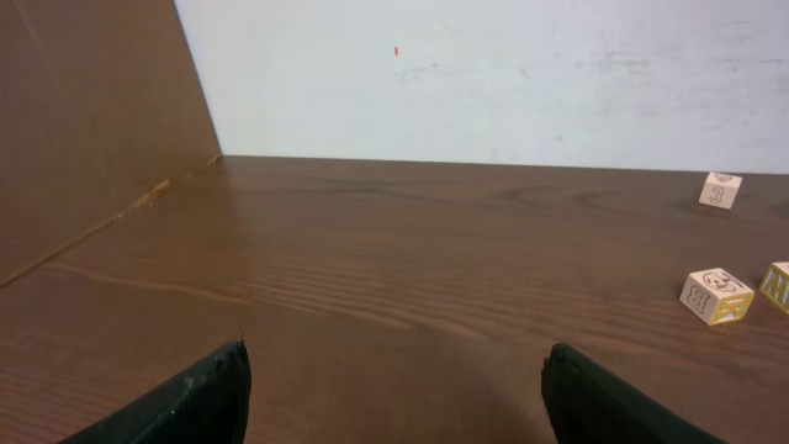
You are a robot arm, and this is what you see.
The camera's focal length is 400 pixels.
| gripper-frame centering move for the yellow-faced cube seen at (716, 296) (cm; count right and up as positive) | 24.0, -10.8 |
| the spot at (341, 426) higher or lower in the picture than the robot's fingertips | lower |
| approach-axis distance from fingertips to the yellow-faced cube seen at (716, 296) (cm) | 17.2 |
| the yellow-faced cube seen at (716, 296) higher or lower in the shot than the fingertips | higher |
